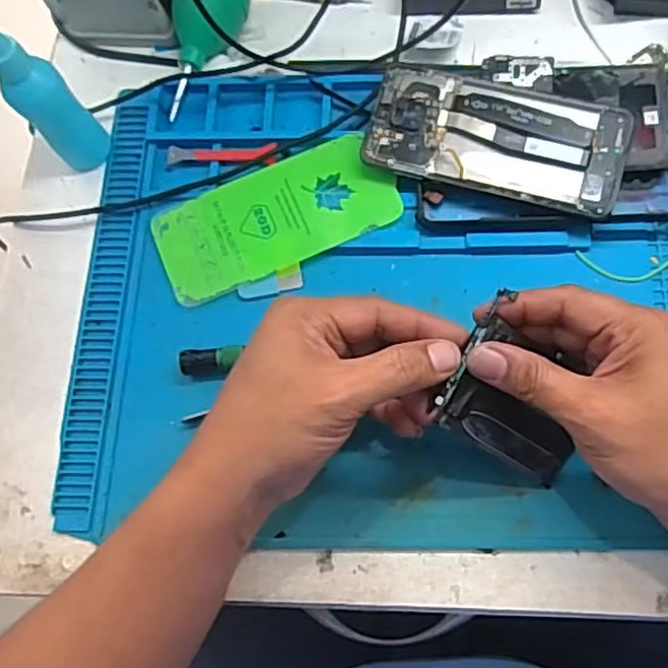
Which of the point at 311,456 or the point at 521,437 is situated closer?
the point at 311,456

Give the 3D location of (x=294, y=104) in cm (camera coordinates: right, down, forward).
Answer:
(-2.2, -15.9, 48.6)

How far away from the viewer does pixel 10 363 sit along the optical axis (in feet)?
1.483

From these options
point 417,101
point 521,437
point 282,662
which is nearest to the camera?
point 521,437

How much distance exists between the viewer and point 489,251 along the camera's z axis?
1.404 feet

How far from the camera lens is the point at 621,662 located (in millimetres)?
488

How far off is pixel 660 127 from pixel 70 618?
17.28 inches

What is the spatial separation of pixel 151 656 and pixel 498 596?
0.182 m

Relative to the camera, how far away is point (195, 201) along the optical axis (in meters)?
0.468

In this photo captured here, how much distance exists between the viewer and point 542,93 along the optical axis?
0.434 metres

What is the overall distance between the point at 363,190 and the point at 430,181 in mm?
45

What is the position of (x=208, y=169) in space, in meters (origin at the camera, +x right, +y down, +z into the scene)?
(-0.081, -0.111, 0.480)

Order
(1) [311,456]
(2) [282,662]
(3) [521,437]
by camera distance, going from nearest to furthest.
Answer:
(1) [311,456] < (3) [521,437] < (2) [282,662]

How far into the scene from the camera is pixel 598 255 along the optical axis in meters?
0.418

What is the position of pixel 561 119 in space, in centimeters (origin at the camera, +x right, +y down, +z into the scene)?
(14.7, -13.4, 41.8)

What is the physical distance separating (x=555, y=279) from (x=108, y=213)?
30.1 centimetres

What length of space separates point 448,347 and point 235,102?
0.261 m

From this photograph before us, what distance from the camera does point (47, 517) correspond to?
1.362 ft

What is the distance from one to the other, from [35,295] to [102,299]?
0.145ft

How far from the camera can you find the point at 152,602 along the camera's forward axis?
32.1cm

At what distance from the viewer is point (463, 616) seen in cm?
42.5

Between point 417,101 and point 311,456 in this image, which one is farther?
point 417,101
